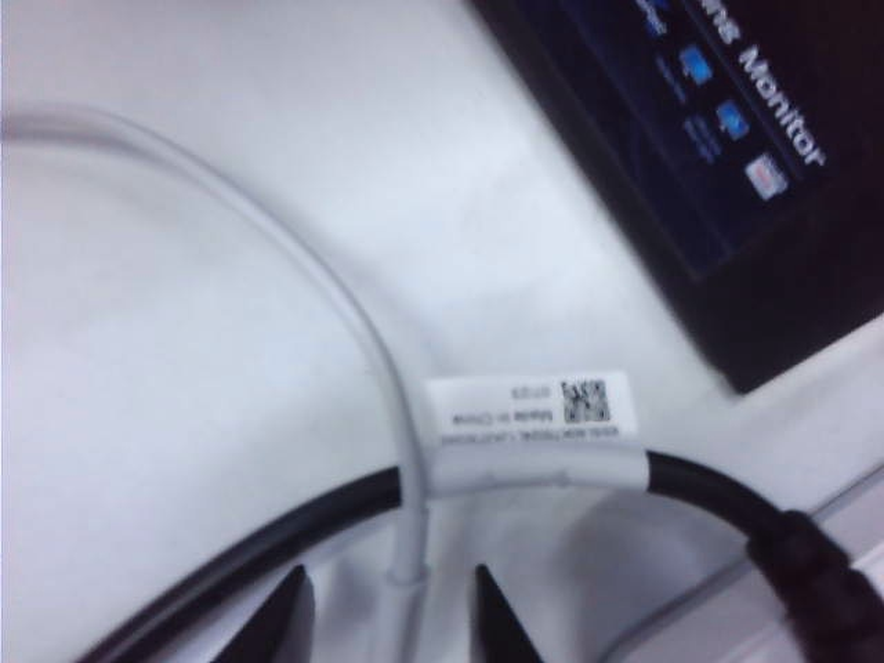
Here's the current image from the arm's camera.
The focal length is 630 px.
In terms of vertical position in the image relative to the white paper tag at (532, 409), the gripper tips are further down.
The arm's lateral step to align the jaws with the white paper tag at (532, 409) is 2.2 centimeters right.
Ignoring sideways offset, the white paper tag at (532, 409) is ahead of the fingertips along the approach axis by 2.1 centimeters.
